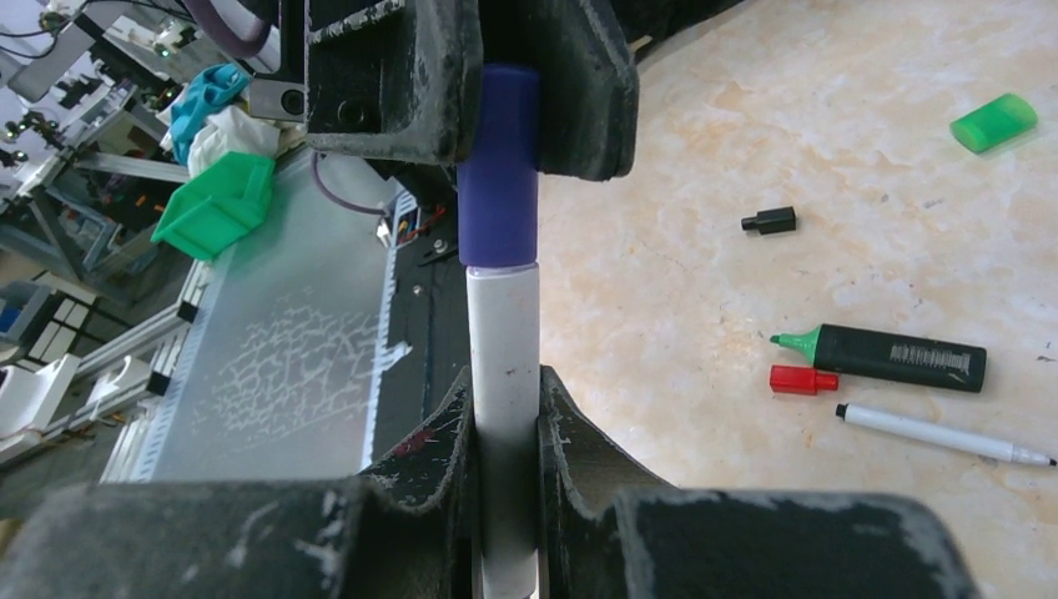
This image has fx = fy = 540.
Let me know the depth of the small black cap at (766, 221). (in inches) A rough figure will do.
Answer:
Roughly 14 inches.
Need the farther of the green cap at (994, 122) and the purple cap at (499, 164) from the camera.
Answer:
The green cap.
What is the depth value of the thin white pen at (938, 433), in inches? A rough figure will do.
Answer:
Roughly 10 inches.
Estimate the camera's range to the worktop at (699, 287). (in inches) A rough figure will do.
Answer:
Roughly 15 inches.
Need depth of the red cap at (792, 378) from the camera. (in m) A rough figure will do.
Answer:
Roughly 0.30 metres.
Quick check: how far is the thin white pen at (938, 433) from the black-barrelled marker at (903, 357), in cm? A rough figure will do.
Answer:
Roughly 4 centimetres.
